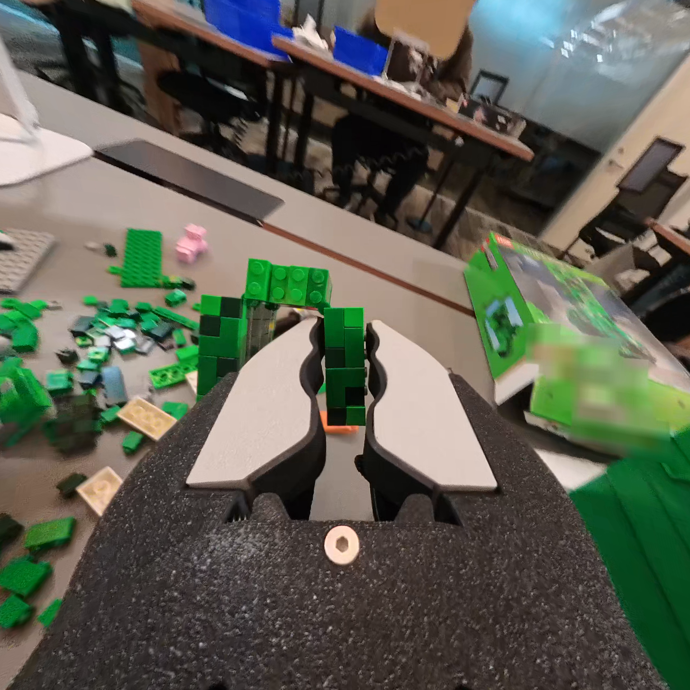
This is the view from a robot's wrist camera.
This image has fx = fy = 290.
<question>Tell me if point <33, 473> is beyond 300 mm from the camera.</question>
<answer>Nope.</answer>
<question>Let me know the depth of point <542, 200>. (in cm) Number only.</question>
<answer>331</answer>
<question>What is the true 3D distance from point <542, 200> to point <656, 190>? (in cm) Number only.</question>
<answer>129</answer>
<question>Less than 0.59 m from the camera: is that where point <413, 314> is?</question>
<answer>Yep.</answer>
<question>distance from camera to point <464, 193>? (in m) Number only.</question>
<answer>1.74</answer>
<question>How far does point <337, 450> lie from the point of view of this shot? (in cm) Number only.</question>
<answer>23</answer>
